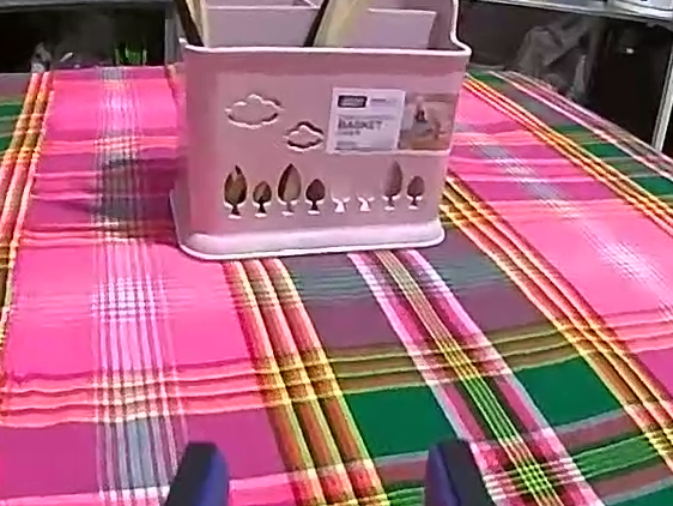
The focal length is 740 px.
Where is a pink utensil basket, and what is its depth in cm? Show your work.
Location: (303, 149)
Edges: (181, 109), (455, 120)
Span in the image = √((455 − 181)² + (120 − 109)²) = 274 px
True span ≈ 14.0 cm
Distance = focal length × true span ÷ span in the image = 740 × 14.0 ÷ 274 = 37.8 cm
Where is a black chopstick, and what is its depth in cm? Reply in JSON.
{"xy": [189, 24], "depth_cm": 32.9}
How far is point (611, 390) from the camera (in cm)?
30.0
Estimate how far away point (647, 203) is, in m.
0.485
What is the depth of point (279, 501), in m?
0.238
